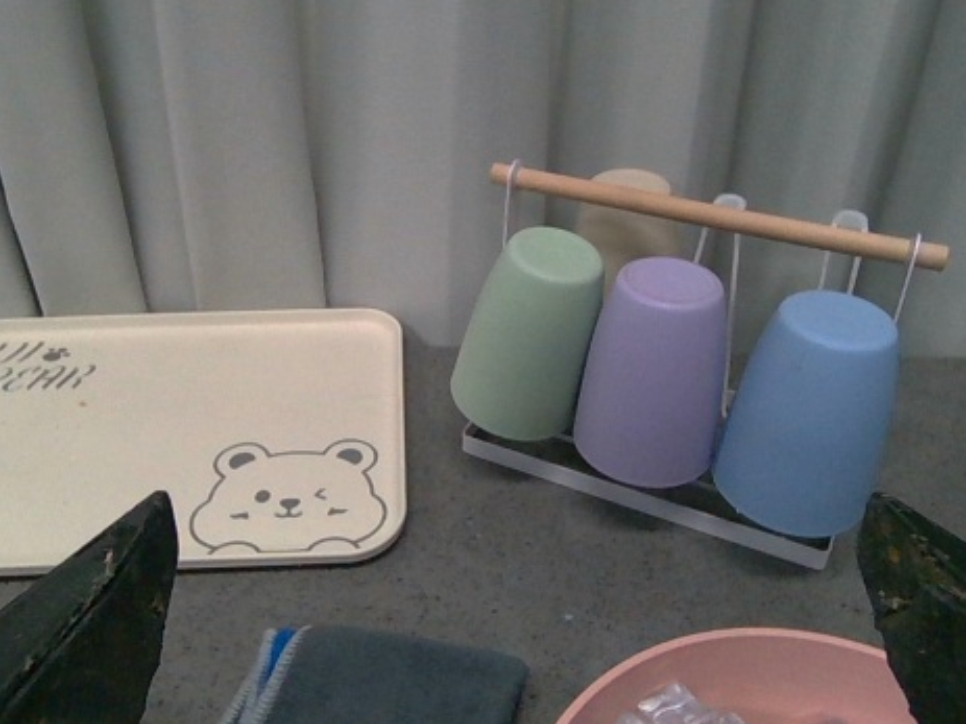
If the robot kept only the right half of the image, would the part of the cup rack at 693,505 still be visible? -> Yes.
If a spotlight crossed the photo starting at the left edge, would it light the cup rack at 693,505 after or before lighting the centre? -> After.
